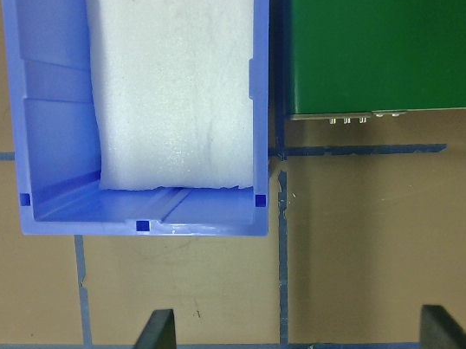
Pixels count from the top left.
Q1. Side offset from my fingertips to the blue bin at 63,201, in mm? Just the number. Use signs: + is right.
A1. -197

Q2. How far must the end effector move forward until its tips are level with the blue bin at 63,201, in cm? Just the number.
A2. 20.8

